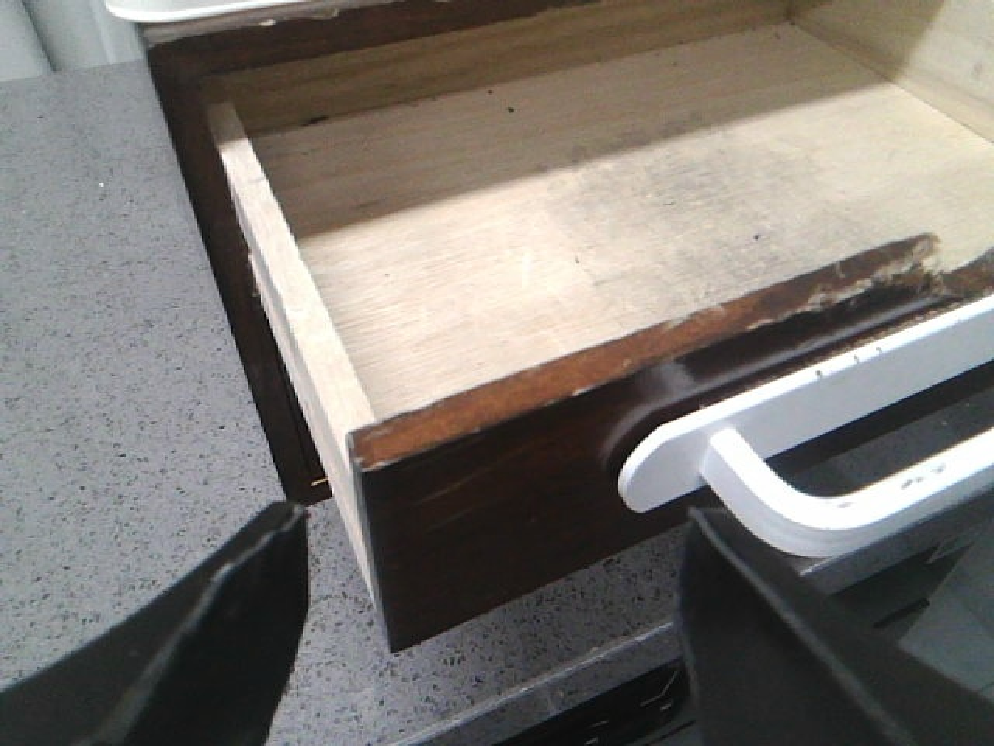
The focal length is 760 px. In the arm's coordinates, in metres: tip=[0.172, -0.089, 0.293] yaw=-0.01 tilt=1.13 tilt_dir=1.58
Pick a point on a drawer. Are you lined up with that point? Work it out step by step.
Drawer: pixel (536, 232)
Going straight down, the gripper lands at: (497, 737)
Offset right in the image ≈ 0.014 m
Offset up in the image ≈ 0.176 m
Image right, in the arm's axes = (cos(yaw), sin(yaw)) = (cos(-0.01), sin(-0.01)) = (1.000, -0.010)
Image up, in the arm's axes = (-sin(yaw), cos(yaw)) = (0.010, 1.000)
Move = offset right × image right + offset up × image up = 0.014 × (1.000, -0.010) + 0.176 × (0.010, 1.000) = (0.016, 0.176) m
Target = tip + move = (0.172, -0.089) + (0.016, 0.176) = (0.188, 0.087) m
Distance to move = √(0.016² + 0.176²) = 0.177 m
Lined up (within 0.02 m)? 0.177 ≥ 0.02, so no
